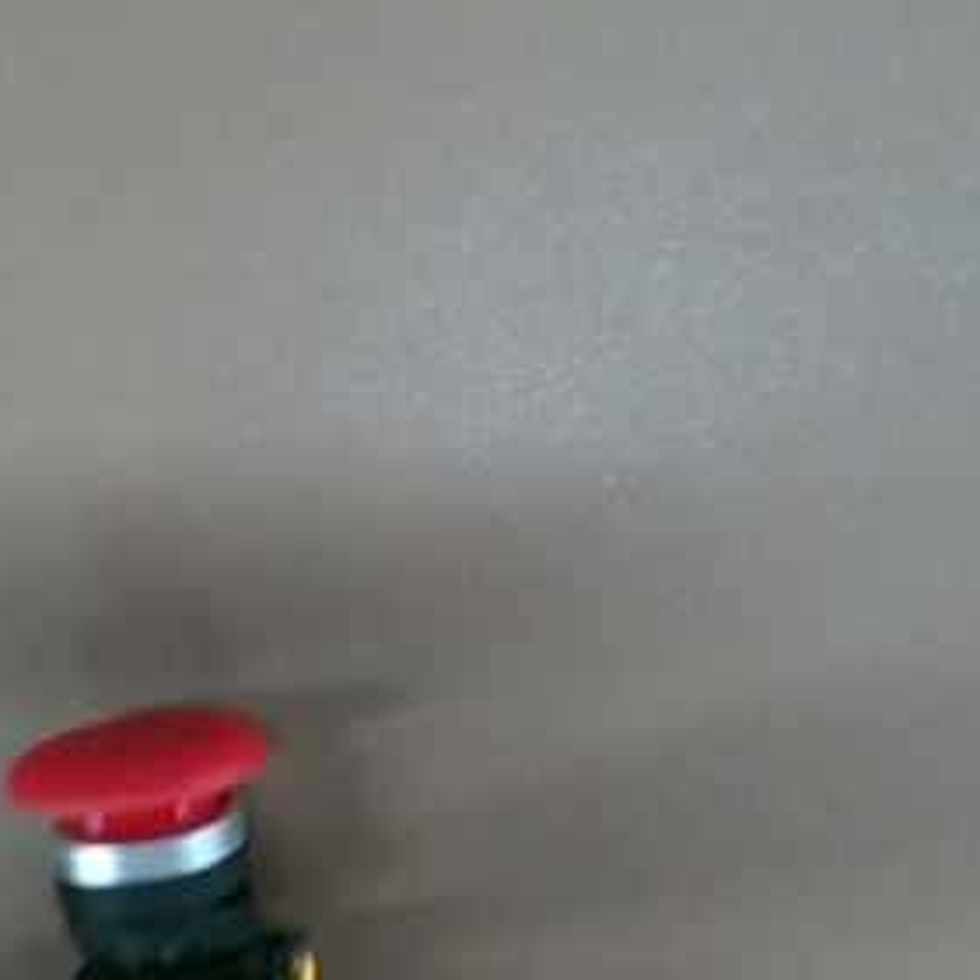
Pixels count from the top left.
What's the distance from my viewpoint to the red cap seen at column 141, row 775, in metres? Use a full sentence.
In camera coordinates, the red cap seen at column 141, row 775 has a depth of 0.202 m.

